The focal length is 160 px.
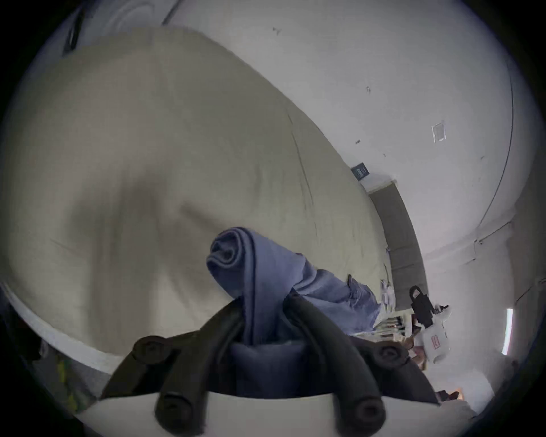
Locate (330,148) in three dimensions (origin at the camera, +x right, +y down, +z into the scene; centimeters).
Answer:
(35.9, -44.7, 91.9)

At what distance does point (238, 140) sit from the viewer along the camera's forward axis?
0.30 meters

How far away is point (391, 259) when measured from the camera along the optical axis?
1.03 metres

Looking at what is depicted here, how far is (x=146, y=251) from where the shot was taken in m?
0.14

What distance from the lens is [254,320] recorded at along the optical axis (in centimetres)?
7.7

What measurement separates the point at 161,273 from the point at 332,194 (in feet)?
1.91

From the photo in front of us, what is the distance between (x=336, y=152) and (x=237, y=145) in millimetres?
955

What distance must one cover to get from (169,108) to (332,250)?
1.647 feet

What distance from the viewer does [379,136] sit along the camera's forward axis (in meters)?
0.98

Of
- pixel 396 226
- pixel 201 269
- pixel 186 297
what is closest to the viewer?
pixel 186 297

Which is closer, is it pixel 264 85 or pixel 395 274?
pixel 264 85

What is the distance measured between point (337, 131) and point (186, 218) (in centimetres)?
121.0

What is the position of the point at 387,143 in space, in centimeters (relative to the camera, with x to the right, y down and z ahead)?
(93.1, -62.1, 101.3)

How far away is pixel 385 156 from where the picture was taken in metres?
1.12

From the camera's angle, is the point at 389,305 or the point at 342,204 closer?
the point at 342,204

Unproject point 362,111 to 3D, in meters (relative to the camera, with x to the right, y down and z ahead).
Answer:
(0.620, -0.746, 0.846)

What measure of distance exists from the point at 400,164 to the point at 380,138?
0.39m

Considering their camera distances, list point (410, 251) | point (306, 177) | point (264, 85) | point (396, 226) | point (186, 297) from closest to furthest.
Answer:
point (186, 297), point (306, 177), point (264, 85), point (410, 251), point (396, 226)

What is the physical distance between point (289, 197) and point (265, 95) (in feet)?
1.58

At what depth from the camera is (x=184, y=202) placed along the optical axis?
7.28 inches

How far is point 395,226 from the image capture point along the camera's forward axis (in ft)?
3.63

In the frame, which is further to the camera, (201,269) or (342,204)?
(342,204)

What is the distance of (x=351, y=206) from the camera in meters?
0.73
